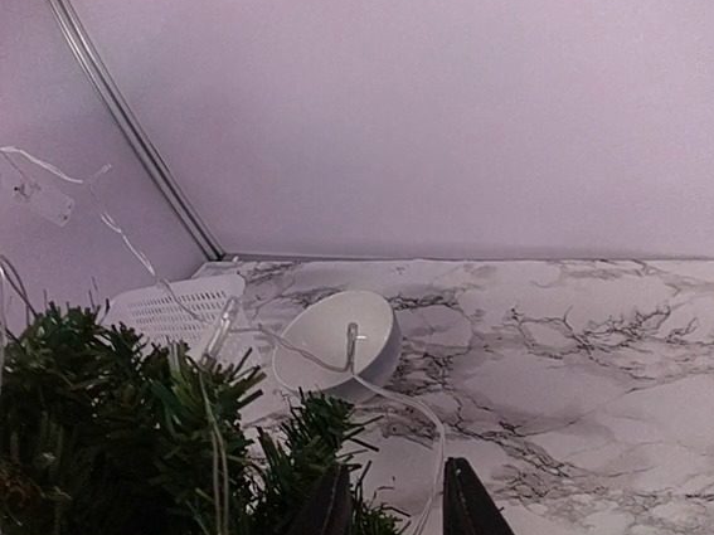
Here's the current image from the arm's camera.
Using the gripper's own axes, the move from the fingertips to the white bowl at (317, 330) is 72 millimetres to the left, 156 millimetres down and 284 millimetres forward.
